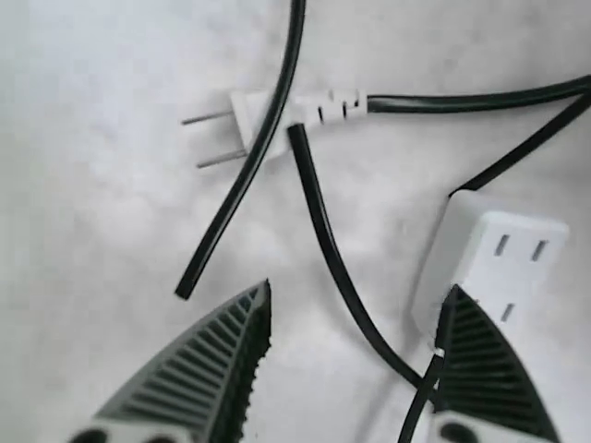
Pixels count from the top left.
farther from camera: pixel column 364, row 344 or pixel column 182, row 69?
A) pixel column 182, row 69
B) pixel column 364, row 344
B
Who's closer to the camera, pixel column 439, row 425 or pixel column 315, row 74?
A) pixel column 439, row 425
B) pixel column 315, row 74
A
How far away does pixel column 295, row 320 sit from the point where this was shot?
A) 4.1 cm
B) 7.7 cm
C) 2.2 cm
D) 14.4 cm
D
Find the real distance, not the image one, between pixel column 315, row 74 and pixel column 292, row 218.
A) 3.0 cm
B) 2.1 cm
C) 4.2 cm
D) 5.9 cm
C
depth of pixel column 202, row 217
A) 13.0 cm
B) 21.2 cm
A
